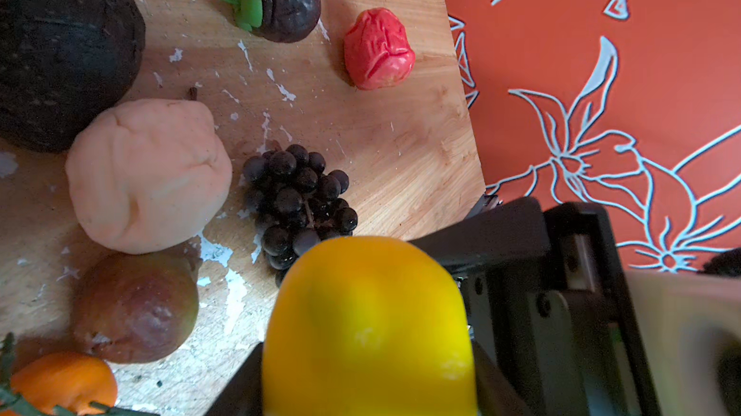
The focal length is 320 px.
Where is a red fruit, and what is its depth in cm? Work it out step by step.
Location: (378, 50)
Edges: (345, 61), (406, 37)
Size in the image = √((406 − 345)² + (61 − 37)²) = 66 px
True size ≈ 6.4 cm
Distance = focal length × true size / size in the image = 320 × 6.4 / 66 = 31.0 cm
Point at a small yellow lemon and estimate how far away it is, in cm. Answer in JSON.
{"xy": [368, 365], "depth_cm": 6.9}
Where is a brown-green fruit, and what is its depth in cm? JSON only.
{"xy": [136, 300], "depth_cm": 13.6}
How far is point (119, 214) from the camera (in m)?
0.132
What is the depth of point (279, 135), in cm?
26.4
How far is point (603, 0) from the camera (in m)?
0.529
